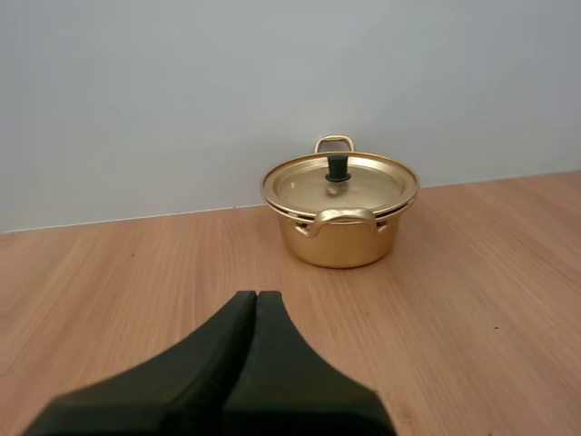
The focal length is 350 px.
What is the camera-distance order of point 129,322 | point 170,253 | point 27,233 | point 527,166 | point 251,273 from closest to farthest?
point 129,322
point 251,273
point 170,253
point 27,233
point 527,166

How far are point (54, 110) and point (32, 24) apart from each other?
88 mm

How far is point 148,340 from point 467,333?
0.873ft

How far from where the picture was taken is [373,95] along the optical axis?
17.76 inches

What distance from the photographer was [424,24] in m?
0.415

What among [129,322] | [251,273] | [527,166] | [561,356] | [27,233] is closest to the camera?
[561,356]

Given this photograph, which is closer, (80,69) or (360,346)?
(360,346)

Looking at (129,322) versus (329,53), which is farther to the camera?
(329,53)

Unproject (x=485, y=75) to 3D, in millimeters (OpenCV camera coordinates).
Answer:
(246, -185, 457)

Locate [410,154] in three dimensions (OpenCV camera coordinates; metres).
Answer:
(0.161, -0.088, 0.500)

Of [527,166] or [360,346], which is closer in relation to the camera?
[360,346]

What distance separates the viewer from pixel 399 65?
0.436m

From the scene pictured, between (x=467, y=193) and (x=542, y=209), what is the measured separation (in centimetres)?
9.4

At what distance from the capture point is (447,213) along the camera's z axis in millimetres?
458

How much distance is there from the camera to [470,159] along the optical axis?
51.7cm

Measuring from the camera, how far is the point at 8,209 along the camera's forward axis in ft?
1.519

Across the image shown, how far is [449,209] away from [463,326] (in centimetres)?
21.2

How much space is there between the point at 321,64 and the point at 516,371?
0.365 m

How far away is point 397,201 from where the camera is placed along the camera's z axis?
334 millimetres

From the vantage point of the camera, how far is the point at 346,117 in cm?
46.1

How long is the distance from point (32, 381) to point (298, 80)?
39.2cm

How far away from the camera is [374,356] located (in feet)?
0.895

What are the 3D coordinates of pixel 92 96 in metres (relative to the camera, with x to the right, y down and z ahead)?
(-0.239, -0.141, 0.408)
